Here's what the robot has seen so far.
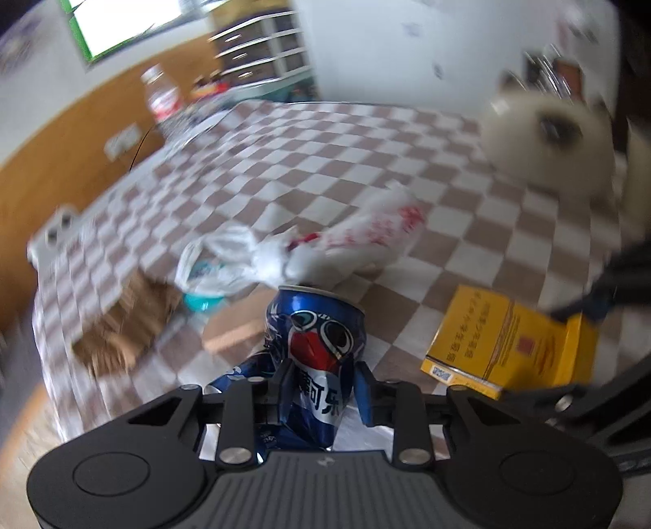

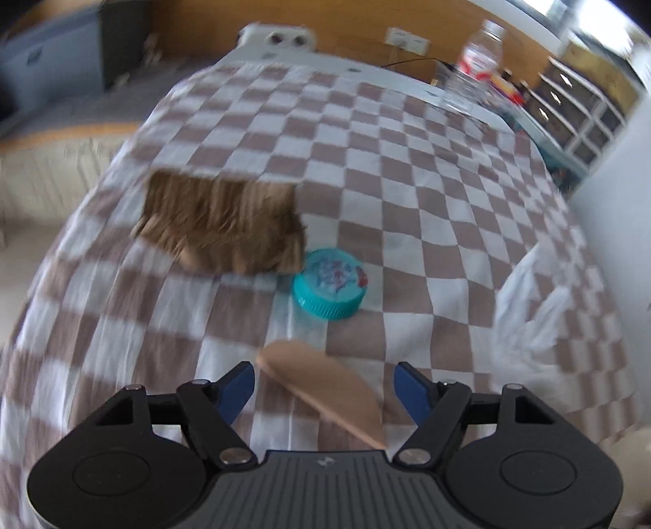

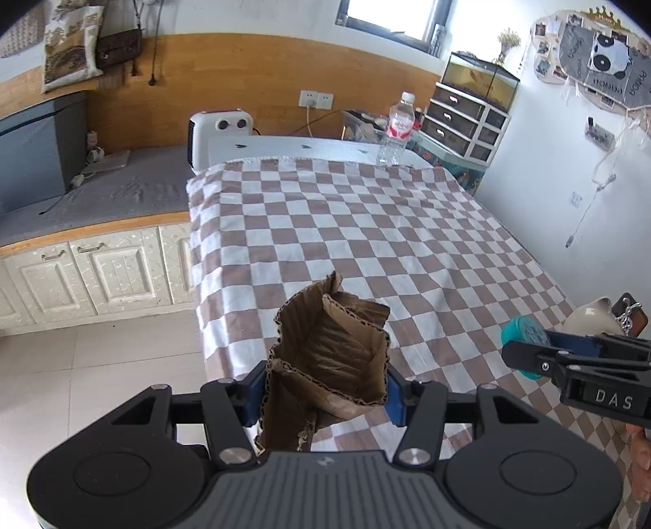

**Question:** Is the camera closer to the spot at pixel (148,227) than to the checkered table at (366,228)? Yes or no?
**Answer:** no

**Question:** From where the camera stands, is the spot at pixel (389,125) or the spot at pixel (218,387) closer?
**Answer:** the spot at pixel (218,387)

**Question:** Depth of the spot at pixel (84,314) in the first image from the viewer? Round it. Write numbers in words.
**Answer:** twenty-nine centimetres

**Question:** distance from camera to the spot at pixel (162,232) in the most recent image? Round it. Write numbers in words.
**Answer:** eighty-eight centimetres

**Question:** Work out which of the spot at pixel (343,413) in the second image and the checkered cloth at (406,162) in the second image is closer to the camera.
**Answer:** the spot at pixel (343,413) in the second image

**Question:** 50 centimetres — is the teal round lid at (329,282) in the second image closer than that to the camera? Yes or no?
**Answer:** yes

